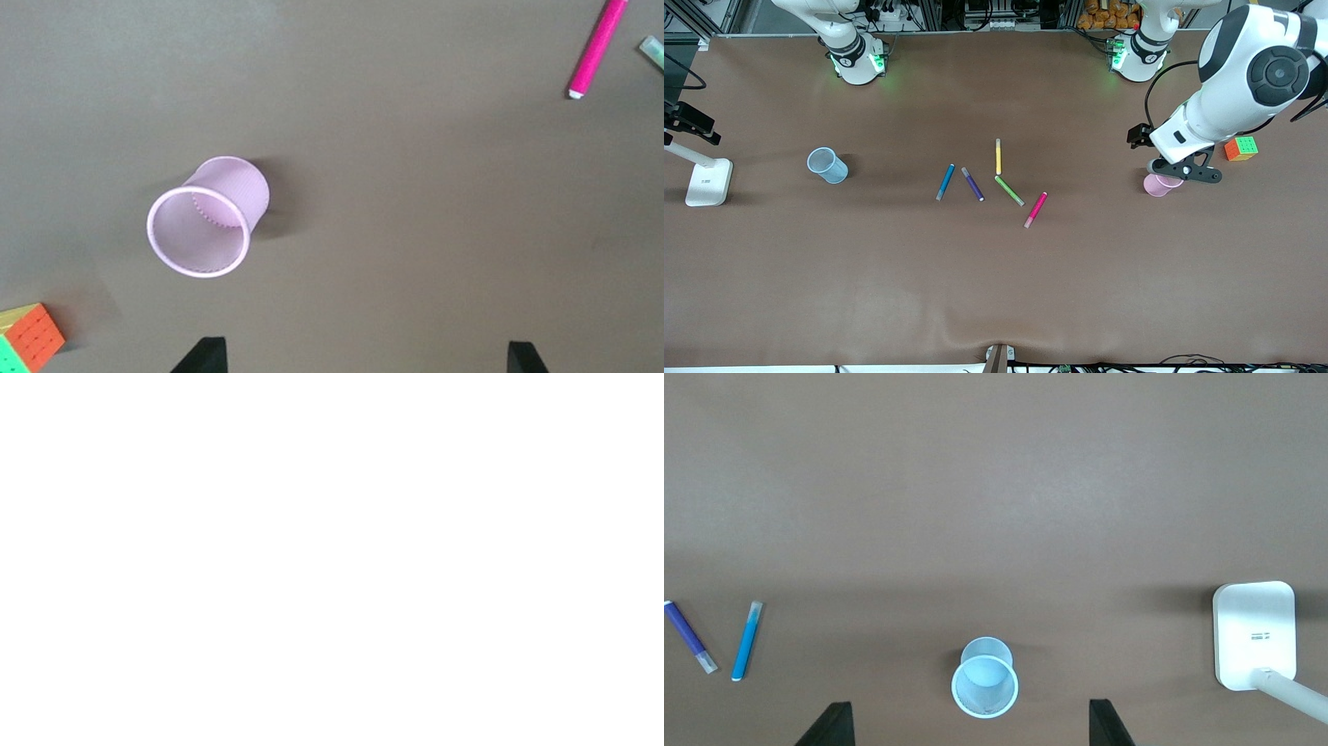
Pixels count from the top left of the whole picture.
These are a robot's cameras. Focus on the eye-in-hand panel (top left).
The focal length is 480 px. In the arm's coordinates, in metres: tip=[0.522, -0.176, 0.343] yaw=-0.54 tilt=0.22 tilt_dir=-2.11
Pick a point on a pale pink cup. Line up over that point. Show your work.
Pale pink cup: at (211, 214)
Spot straight below the gripper: (386, 148)
Gap right in the image: about -0.191 m
Gap up in the image: about -0.067 m
Image right, in the arm's axes = (cos(yaw), sin(yaw)) = (cos(-0.54), sin(-0.54)) = (0.858, -0.514)
Image up, in the arm's axes = (-sin(yaw), cos(yaw)) = (0.514, 0.858)
Move = gap right * image right + gap up * image up = -0.191 * (0.858, -0.514) + (-0.067) * (0.514, 0.858) = (-0.198, 0.041) m
Goal = tip + move = (0.522, -0.176) + (-0.198, 0.041) = (0.324, -0.135) m
Distance to move = sqrt((-0.198)^2 + 0.041^2) = 0.202 m
Lined up already (within 0.02 m)? 0.202 >= 0.02, so no
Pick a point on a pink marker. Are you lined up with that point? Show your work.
Pink marker: at (602, 27)
Spot straight below the gripper: (386, 148)
Gap right in the image: about 0.210 m
Gap up in the image: about 0.117 m
Image right, in the arm's axes = (cos(yaw), sin(yaw)) = (cos(-0.54), sin(-0.54)) = (0.858, -0.514)
Image up, in the arm's axes = (-sin(yaw), cos(yaw)) = (0.514, 0.858)
Move = gap right * image right + gap up * image up = 0.210 * (0.858, -0.514) + 0.117 * (0.514, 0.858) = (0.240, -0.008) m
Goal = tip + move = (0.522, -0.176) + (0.240, -0.008) = (0.762, -0.184) m
Distance to move = sqrt(0.240^2 + (-0.008)^2) = 0.240 m
Lined up (within 0.02 m)? 0.240 >= 0.02, so no
